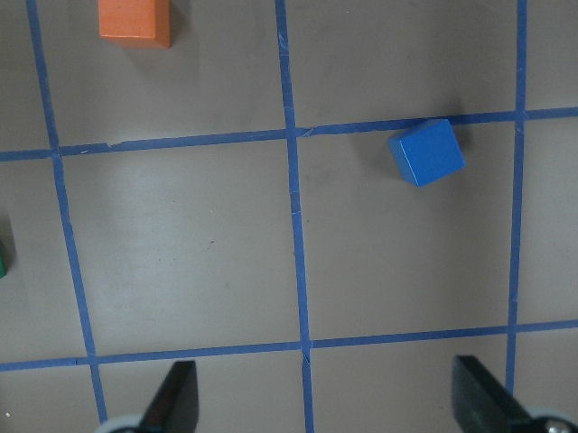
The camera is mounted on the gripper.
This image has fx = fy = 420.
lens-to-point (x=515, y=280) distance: 46.8 cm.
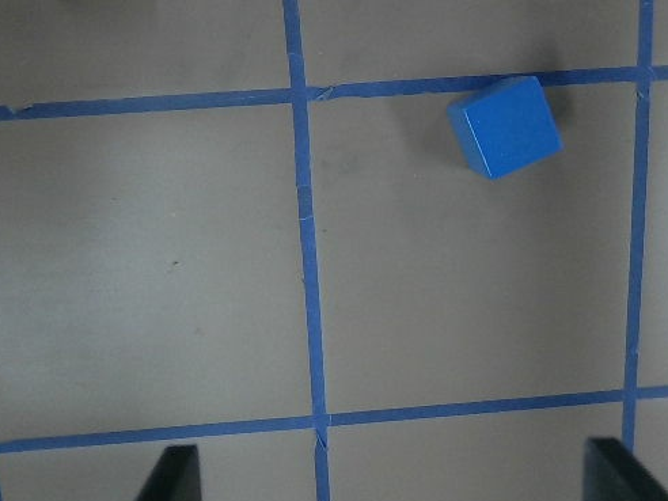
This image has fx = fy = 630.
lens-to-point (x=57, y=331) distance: 45.2 cm.
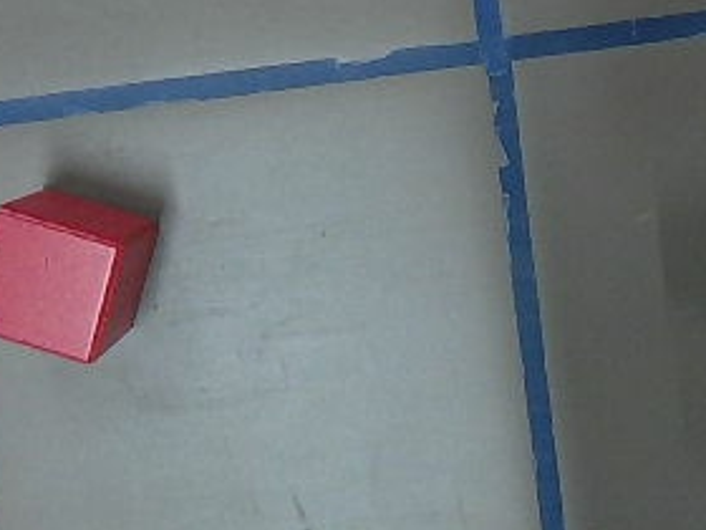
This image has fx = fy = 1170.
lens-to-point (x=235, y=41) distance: 47.1 cm.
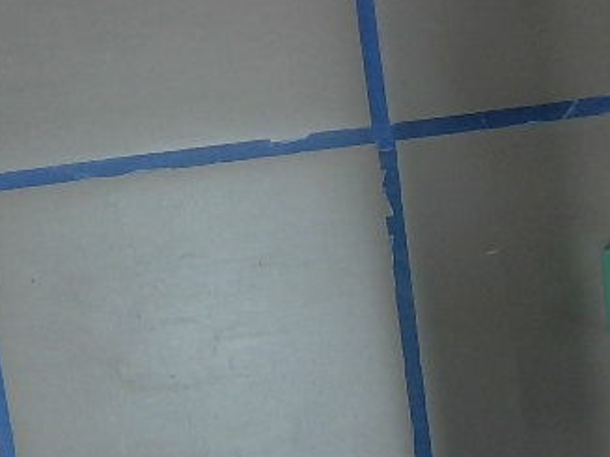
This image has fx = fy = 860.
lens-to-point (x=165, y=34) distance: 47.9 cm.
